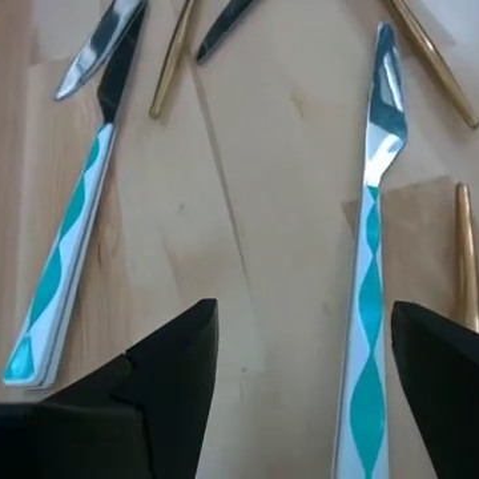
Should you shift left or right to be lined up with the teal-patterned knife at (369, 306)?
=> right
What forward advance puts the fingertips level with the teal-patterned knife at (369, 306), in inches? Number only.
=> 1.2
